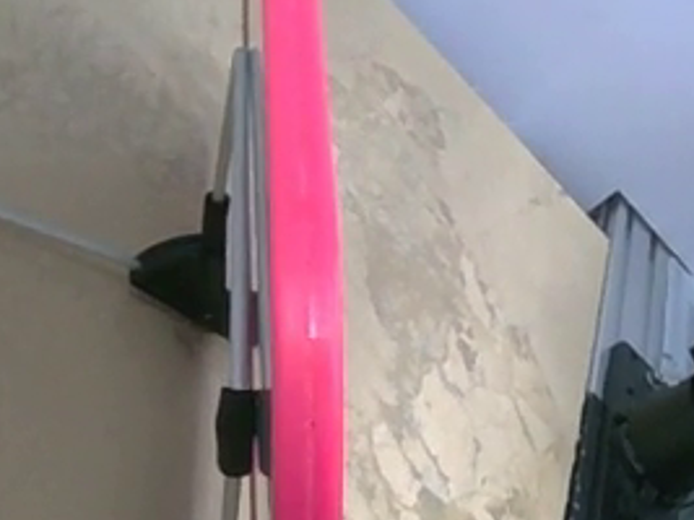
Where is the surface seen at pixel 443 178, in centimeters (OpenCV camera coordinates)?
(6.3, -5.2, 74.0)

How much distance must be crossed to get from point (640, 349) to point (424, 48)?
10.67 inches

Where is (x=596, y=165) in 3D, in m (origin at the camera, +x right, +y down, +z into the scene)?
(0.203, -0.075, 0.915)

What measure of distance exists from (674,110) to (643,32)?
6.8 centimetres

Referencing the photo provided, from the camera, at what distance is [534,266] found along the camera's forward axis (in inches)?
30.12

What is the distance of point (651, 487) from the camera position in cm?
66.5

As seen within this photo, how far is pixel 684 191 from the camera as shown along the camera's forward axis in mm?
907

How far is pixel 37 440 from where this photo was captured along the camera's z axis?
1.309 ft

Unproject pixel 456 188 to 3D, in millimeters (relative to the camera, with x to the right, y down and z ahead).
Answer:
(72, -46, 746)

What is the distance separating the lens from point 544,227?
2.660 feet

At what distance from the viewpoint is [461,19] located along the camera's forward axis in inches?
34.76

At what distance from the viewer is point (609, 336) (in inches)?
30.53

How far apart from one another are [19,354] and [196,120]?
20.0cm

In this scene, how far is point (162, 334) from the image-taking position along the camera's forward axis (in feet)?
1.56

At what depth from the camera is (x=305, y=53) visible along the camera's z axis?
10.9 centimetres
